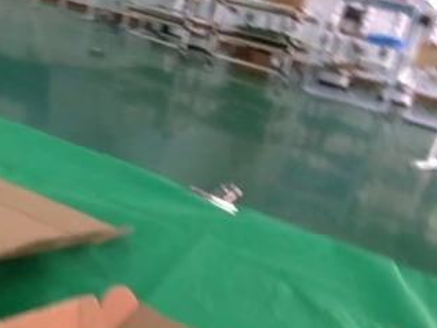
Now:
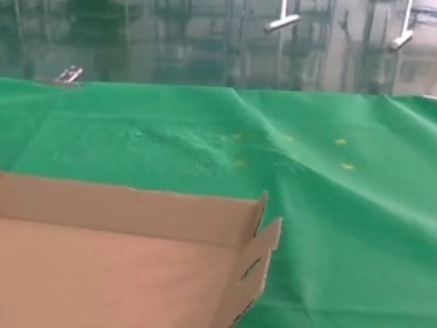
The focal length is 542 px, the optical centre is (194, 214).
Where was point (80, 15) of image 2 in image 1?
[230, 102]
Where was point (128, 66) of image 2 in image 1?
[259, 162]
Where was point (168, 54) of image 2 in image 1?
[301, 161]
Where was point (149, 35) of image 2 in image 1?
[288, 137]
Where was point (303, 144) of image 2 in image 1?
out of view
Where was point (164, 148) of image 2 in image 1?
[314, 322]
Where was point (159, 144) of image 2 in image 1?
[308, 314]
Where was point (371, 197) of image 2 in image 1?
out of view
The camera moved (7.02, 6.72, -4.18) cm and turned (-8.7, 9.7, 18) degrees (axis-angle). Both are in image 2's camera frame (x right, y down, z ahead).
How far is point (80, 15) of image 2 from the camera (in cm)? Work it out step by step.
Match in image 1: (230, 102)
Lens distortion: small
With the camera's turn undone = (230, 102) rotated by (8.7, -9.7, -18) degrees = (87, 21)
Disparity in x = 87 - 80 = 7 px, too small to triangulate
Depth by eye ≈ 408.1 cm
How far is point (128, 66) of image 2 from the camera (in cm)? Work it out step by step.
Match in image 1: (259, 162)
Lens distortion: small
With the camera's turn undone = (259, 162) rotated by (8.7, -9.7, -18) degrees = (136, 75)
Disparity in y = 75 - 66 = 9 px, too small to triangulate
Depth by eye ≈ 320.1 cm
